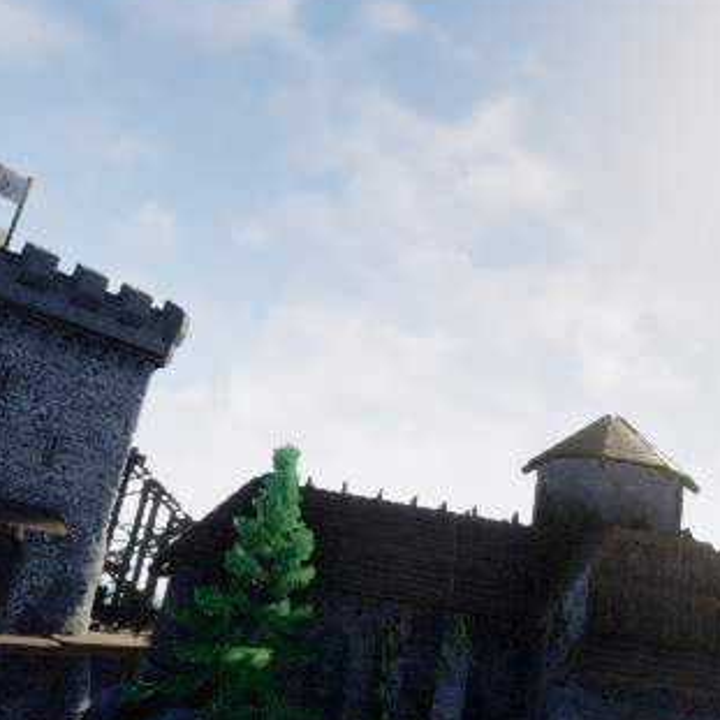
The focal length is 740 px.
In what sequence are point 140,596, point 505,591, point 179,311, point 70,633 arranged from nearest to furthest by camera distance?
1. point 505,591
2. point 70,633
3. point 179,311
4. point 140,596

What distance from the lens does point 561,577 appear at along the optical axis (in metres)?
23.8

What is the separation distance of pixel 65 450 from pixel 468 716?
941 inches

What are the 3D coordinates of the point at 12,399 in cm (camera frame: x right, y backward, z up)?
(-1594, -3664, -187)

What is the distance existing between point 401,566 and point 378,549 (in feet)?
3.22

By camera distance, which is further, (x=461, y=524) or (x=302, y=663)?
(x=461, y=524)

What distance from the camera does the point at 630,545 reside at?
22131 mm

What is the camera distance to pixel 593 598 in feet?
71.4

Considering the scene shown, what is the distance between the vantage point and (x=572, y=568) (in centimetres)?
2335

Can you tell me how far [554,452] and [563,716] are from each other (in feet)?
31.2

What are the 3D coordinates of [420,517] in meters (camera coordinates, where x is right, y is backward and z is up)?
(2.31, -26.65, -5.69)

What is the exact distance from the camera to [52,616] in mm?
36891

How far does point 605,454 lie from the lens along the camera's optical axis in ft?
85.1

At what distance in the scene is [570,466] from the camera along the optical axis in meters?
26.9

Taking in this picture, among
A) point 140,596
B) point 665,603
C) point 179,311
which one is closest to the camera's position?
point 665,603

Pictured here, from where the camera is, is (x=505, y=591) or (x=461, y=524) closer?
(x=505, y=591)

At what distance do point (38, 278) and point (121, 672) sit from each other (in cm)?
1969

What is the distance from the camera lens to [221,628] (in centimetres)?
2188

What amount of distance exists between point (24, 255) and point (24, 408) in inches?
285

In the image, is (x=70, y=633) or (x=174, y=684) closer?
(x=174, y=684)

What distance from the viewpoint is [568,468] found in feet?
88.4

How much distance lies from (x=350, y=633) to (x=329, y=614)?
90cm

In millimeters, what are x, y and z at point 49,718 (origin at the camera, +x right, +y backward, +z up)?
(-13826, -35906, -16372)
